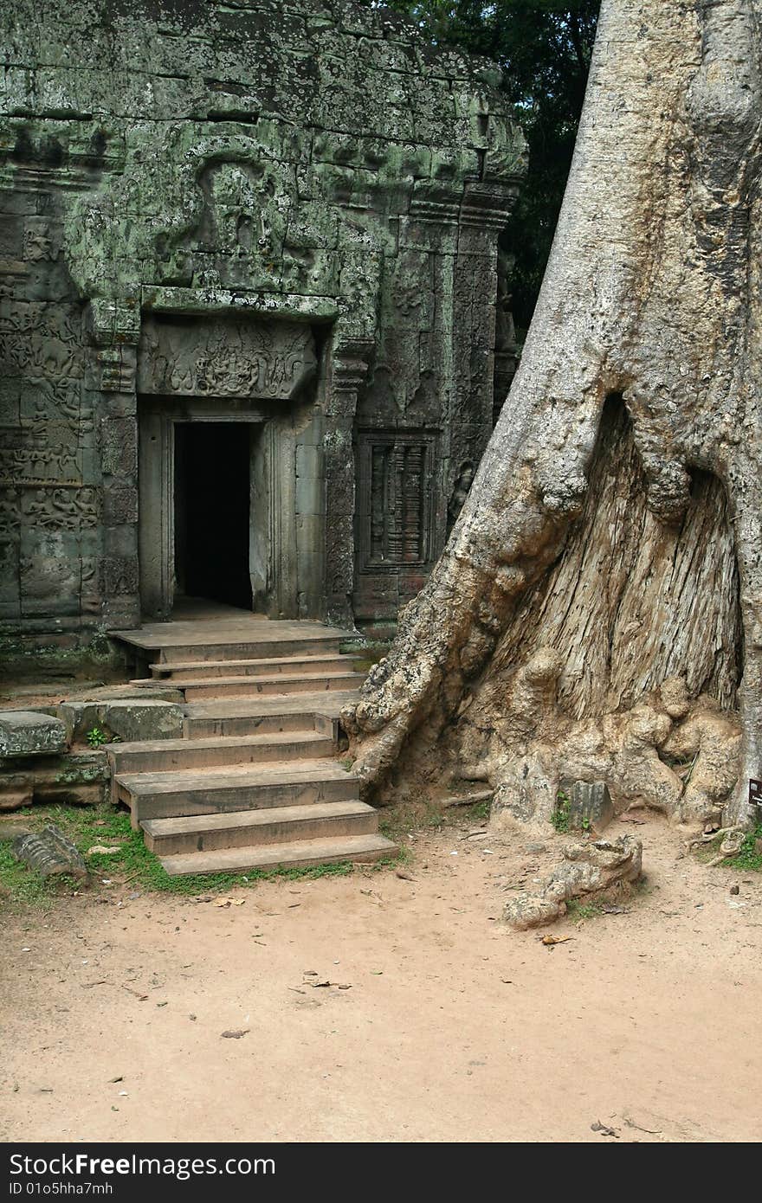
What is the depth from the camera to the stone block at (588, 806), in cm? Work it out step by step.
Edge pixels: (556, 806), (613, 806)
True span across the view ≈ 31.0 cm
Span in pixels = 613 - 556 = 57 px
Focal length ≈ 1250 px
Distance = focal length · true span / span in pixels = 1250 · 31.0 / 57 = 679.8 cm
